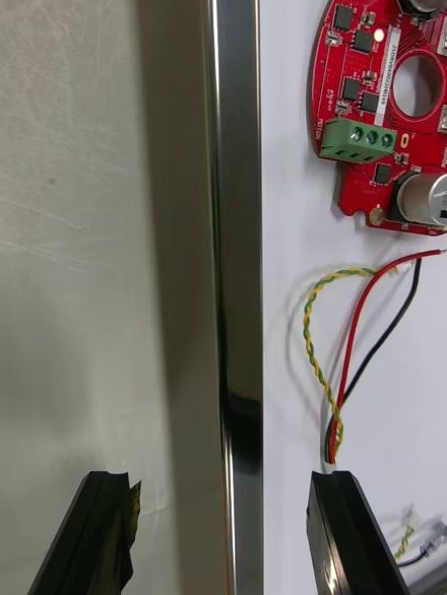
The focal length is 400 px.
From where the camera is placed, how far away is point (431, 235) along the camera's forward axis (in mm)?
159

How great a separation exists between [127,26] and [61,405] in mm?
100

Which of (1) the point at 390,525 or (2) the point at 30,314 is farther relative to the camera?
(1) the point at 390,525

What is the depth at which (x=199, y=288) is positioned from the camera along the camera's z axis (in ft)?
0.401

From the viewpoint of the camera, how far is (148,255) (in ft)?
0.368

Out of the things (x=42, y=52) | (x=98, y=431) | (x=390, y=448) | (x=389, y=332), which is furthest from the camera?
(x=390, y=448)

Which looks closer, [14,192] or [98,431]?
[14,192]

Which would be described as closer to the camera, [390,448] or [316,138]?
[316,138]

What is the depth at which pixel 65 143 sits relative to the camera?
9.6 centimetres

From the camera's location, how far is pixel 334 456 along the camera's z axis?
169 millimetres

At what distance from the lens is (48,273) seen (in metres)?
0.102

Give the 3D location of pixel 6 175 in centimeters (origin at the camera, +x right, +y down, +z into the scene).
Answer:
(-5.1, -2.9, 9.2)

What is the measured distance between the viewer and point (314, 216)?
0.134 metres

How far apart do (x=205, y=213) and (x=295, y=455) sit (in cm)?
10.3

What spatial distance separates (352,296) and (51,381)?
0.352 feet

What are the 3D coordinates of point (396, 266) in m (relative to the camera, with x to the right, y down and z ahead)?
(0.069, -0.012, 0.159)

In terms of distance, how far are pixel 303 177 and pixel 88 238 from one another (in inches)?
2.73

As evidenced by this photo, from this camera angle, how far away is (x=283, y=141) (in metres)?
0.122

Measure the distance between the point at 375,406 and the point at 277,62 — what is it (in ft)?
0.463

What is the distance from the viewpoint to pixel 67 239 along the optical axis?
0.102 m

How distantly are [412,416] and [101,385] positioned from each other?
0.490 feet

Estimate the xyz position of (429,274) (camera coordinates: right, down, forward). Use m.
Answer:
(0.087, -0.010, 0.169)

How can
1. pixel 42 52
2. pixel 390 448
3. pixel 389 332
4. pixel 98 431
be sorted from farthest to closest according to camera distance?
pixel 390 448, pixel 389 332, pixel 98 431, pixel 42 52
